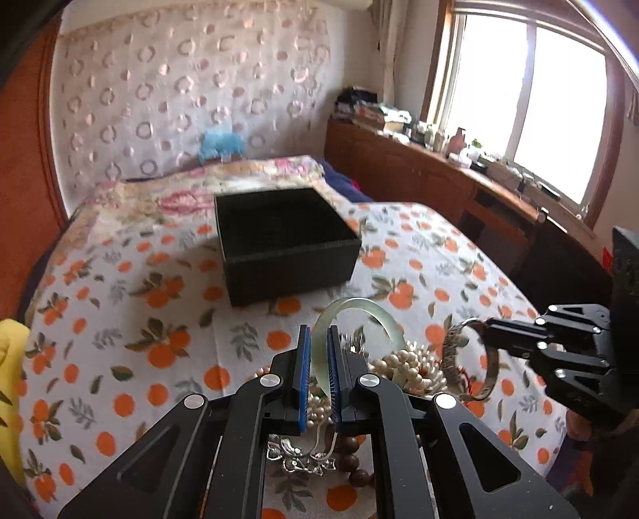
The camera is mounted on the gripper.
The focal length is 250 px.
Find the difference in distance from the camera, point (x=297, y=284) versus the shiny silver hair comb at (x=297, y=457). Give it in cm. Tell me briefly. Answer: Depth difference is 10.0 cm.
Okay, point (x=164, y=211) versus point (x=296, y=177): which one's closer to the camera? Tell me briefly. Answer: Point (x=164, y=211), it seems.
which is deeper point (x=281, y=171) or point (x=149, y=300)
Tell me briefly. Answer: Point (x=281, y=171), by depth.
